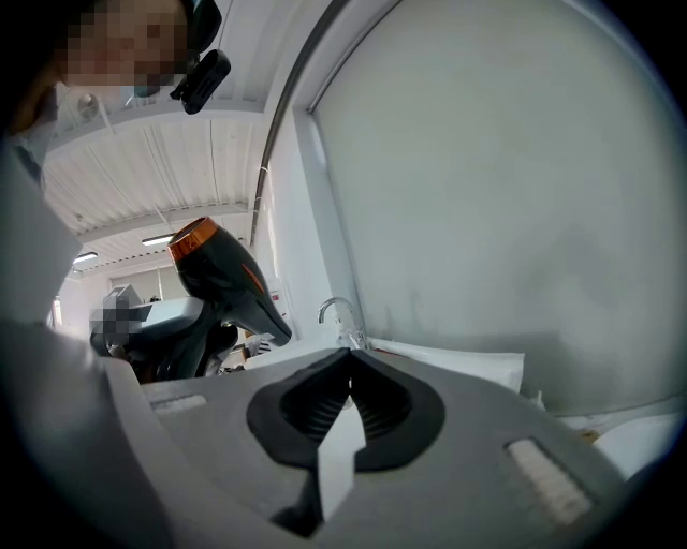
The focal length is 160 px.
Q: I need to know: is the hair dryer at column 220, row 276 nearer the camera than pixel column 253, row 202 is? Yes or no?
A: yes
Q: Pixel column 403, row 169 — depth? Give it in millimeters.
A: ~600 millimeters
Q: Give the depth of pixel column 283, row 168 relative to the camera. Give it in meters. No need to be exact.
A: ~1.29 meters
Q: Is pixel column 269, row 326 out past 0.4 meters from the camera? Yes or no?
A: no
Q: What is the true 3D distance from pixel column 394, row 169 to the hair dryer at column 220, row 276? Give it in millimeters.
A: ~746 millimeters
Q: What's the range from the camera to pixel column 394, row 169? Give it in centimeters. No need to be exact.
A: ~63 centimeters
